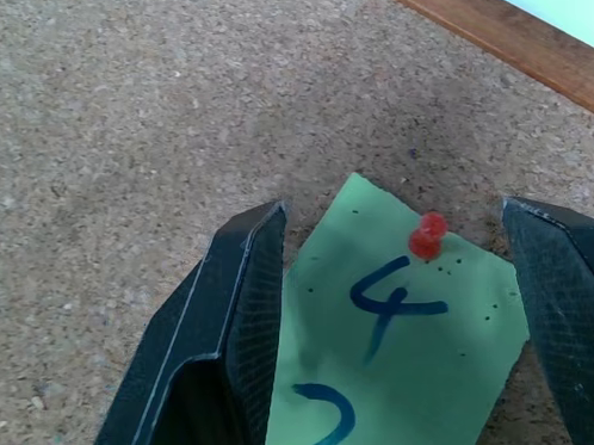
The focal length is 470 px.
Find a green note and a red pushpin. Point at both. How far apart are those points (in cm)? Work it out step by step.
Green note: at (402, 384), depth ≈ 9.7 cm
Red pushpin: at (426, 235), depth ≈ 10.7 cm
Offset across the image ≈ 3.1 cm
Depth offset = 10.7 − 9.7 = 1.0 cm
Distance = √(offset across the image² + depth offset²) = √(3.1² + 1.0²) = 3.3 cm
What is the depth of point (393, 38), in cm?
14.1
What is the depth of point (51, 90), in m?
0.133
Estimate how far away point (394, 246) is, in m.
0.111
